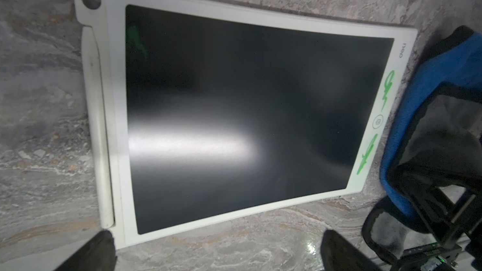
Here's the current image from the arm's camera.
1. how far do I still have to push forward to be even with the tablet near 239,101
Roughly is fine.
Approximately 8 centimeters
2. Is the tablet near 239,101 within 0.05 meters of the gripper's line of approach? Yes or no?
Yes
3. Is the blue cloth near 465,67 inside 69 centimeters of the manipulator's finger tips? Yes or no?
Yes
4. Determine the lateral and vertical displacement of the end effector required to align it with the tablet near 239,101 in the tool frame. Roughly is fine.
1 centimeter to the right and 3 centimeters up
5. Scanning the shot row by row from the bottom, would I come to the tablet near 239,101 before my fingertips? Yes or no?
No
